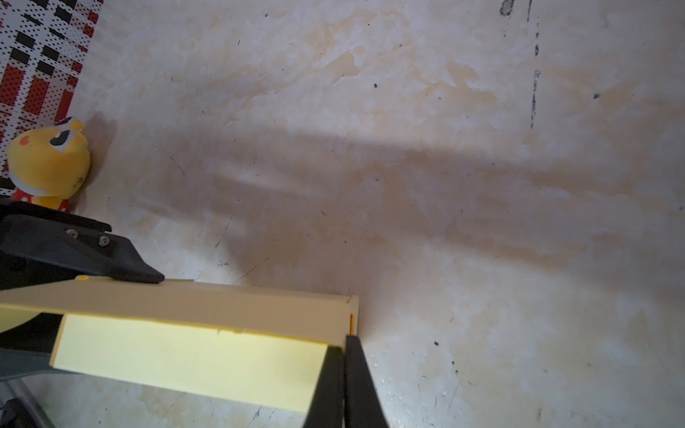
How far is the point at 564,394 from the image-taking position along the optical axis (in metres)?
0.16

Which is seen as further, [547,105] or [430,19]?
[430,19]

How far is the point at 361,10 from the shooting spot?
10.17 inches

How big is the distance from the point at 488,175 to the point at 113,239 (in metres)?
0.28

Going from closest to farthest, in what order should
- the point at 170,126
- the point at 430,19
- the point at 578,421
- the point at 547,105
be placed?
the point at 578,421
the point at 547,105
the point at 430,19
the point at 170,126

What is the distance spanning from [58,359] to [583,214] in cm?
30.2

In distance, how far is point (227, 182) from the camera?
0.976 feet

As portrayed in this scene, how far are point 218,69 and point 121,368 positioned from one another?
0.33 meters

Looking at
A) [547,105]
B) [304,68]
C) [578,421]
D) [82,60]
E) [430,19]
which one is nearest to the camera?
[578,421]

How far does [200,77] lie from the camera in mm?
348

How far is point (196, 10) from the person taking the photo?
376 millimetres

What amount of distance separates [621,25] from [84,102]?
74.5 cm

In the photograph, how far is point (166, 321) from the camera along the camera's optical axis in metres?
0.11

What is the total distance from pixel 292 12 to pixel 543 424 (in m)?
0.41

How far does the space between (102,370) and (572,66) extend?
32.5 centimetres

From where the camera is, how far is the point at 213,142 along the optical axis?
31.7 cm

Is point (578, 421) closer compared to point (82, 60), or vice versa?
point (578, 421)

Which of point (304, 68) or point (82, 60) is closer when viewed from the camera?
point (304, 68)

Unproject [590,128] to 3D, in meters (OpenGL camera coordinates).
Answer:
(0.166, 0.053, -0.172)

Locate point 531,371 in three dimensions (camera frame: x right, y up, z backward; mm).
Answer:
(120, -94, -167)

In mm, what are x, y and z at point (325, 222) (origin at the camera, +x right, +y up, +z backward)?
(-16, -7, -240)

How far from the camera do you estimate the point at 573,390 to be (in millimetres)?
158

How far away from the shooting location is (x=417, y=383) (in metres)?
0.19
